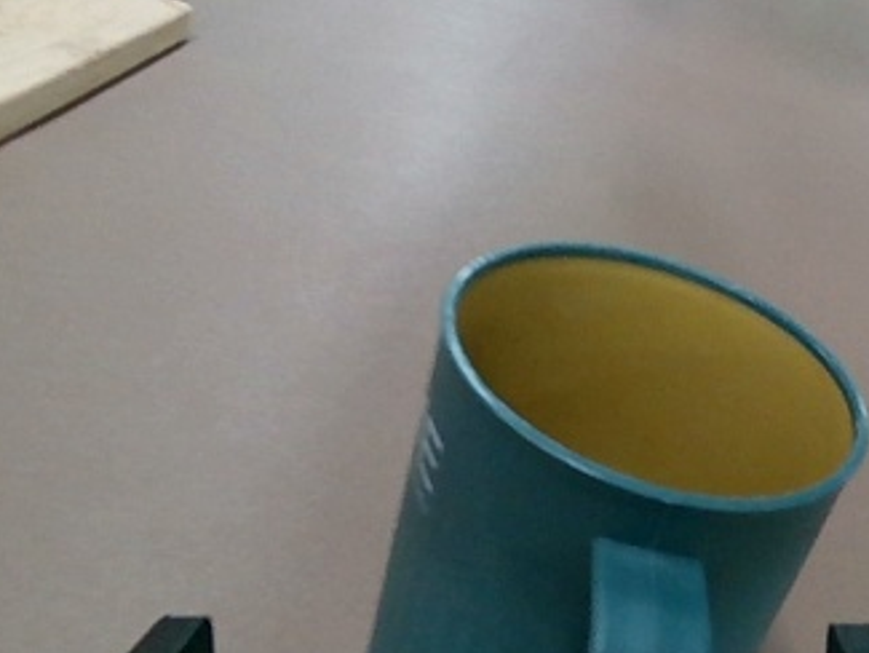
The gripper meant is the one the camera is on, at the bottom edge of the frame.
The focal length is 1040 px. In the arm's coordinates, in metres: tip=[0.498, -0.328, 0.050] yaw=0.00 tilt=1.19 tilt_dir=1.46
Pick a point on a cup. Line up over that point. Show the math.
Cup: at (608, 584)
Going straight down, the gripper lands at: (523, 641)
Gap right in the image ~ 0.008 m
Gap up in the image ~ -0.007 m (as if seen from straight overhead; perspective puts the point's pixel above the landing spot)
Image right, in the arm's axes = (cos(yaw), sin(yaw)) = (cos(0.00), sin(0.00)) = (1.000, 0.000)
Image up, in the arm's axes = (-sin(yaw), cos(yaw)) = (0.000, 1.000)
Move = gap right * image right + gap up * image up = 0.008 * (1.000, 0.000) + (-0.007) * (0.000, 1.000) = (0.008, -0.007) m
Target = tip + move = (0.498, -0.328) + (0.008, -0.007) = (0.506, -0.335) m
Distance to move = sqrt(0.008**2 + (-0.007)**2) = 0.011 m
Lined up to begin with (within 0.02 m)? 0.011 < 0.02, so yes
